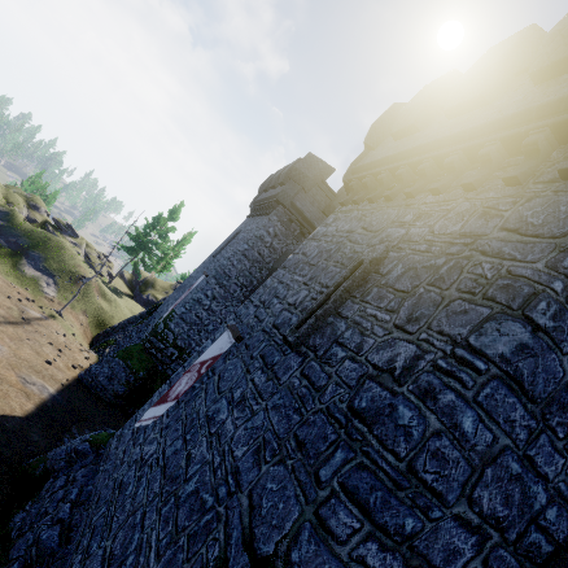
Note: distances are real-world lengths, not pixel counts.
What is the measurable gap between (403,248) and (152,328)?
20554 mm

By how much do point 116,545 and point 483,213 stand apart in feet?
27.3

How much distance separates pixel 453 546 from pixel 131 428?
9936mm

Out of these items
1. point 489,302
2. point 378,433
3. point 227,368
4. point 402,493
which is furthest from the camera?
point 227,368

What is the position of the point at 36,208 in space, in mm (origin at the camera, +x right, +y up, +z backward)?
(-25600, 7718, -44298)

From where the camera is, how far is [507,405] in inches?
171

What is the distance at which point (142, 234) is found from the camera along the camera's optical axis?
154 ft

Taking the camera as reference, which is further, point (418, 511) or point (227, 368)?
point (227, 368)

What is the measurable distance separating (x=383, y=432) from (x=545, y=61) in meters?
6.78

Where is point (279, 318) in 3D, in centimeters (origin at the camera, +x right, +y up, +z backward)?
(-9, -83, -971)

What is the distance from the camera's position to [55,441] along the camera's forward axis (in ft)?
51.6

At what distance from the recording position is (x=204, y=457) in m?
7.15

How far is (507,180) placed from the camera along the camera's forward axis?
6.39 meters

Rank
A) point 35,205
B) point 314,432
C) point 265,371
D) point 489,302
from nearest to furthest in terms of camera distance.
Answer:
1. point 489,302
2. point 314,432
3. point 265,371
4. point 35,205

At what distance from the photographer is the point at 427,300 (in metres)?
5.75

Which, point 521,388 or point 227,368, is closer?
point 521,388

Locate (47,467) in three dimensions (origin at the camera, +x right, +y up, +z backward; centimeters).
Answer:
(-714, -558, -1239)

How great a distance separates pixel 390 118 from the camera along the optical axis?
1385 centimetres

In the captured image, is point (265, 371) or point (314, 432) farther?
point (265, 371)

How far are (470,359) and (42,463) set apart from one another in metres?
13.3

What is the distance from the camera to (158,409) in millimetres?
11093

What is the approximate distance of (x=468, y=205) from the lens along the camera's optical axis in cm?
698

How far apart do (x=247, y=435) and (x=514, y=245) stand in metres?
4.79
